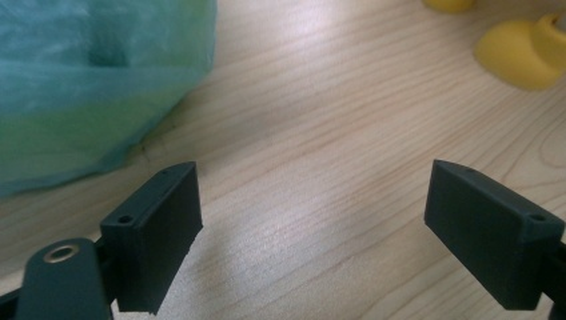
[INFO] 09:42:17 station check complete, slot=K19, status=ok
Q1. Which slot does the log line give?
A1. The log line gives the slot as K19.

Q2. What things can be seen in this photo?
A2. A blue-green, see-through bag or sheet, two yellow objects partly out of view, and dark gripper jaws over a light wood-grain surface.

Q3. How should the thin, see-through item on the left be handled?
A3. Pinch an edge gently and lift slowly

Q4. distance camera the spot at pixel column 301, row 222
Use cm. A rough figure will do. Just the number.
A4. 12

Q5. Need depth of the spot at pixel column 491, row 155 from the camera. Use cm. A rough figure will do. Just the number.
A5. 14

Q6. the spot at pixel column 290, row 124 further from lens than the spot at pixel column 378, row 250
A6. Yes.

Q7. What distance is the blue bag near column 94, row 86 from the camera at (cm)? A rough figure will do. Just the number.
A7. 8

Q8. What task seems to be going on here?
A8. Probably picking up tabletop items

